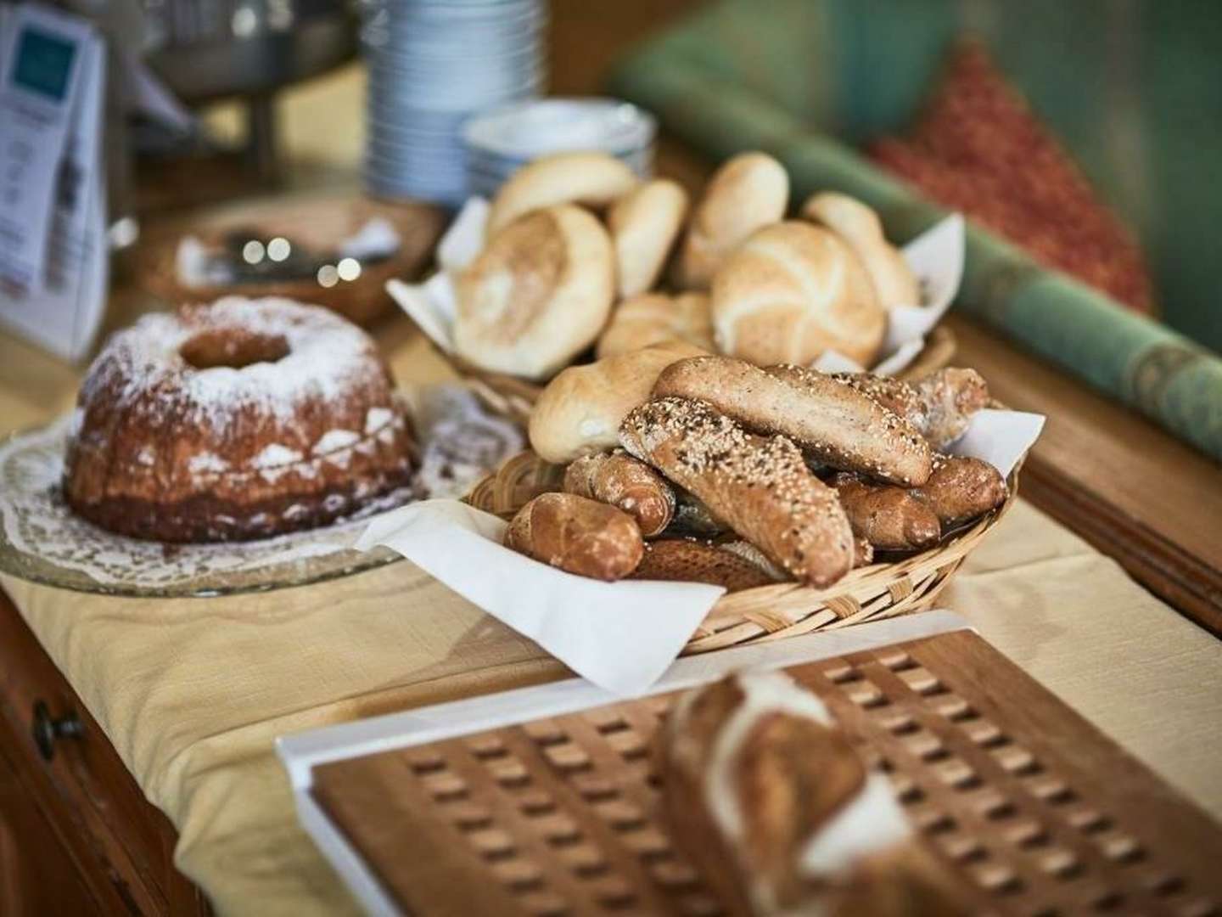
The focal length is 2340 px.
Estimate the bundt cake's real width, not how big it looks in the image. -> Measured across, the bundt cake comes to 20 centimeters.
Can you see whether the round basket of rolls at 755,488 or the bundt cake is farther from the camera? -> When the round basket of rolls at 755,488 and the bundt cake are compared by camera distance, the farther is the bundt cake.
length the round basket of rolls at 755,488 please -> Measured end to end, the round basket of rolls at 755,488 is approximately 28 centimeters.
